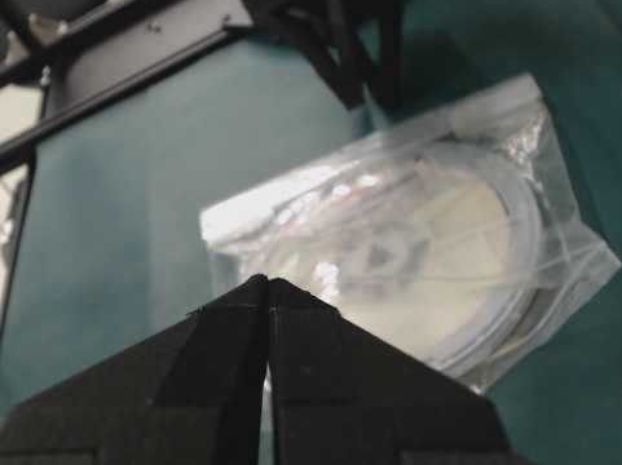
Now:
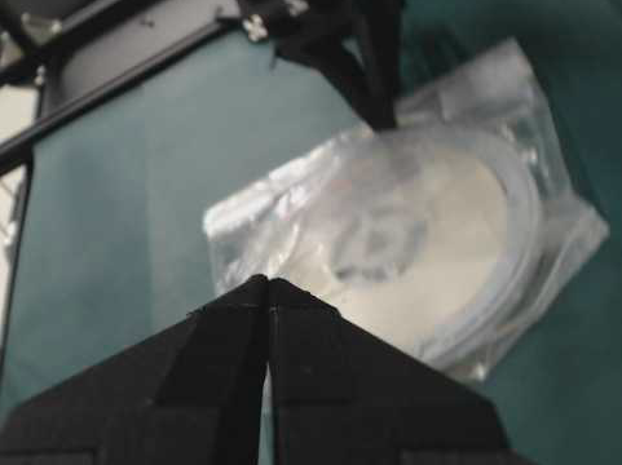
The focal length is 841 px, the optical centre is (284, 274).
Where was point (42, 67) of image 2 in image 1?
[47, 68]
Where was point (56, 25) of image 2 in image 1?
[63, 26]
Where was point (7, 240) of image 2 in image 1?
[3, 238]
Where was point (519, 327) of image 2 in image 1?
[517, 347]
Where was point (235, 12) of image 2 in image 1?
[244, 20]
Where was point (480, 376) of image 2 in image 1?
[477, 393]
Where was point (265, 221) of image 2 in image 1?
[265, 232]
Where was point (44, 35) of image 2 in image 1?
[51, 36]
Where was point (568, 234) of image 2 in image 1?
[574, 260]
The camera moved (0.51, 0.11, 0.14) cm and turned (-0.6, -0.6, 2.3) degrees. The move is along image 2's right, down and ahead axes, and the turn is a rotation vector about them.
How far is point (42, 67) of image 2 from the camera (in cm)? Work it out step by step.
Same point in image 1: (47, 68)
Lens distortion: small
Corrected for the turn = (47, 68) rotated by (0.6, 0.6, -2.3) degrees = (48, 69)
Disparity in x = 48 - 42 = 6 px, too small to triangulate
Depth ~ 87.9 cm
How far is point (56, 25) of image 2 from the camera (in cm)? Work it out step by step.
Same point in image 1: (63, 26)
Lens distortion: small
Corrected for the turn = (63, 26) rotated by (0.6, 0.6, -2.3) degrees = (62, 26)
Disparity in x = 62 - 56 = 6 px, too small to triangulate
Depth ~ 89.0 cm
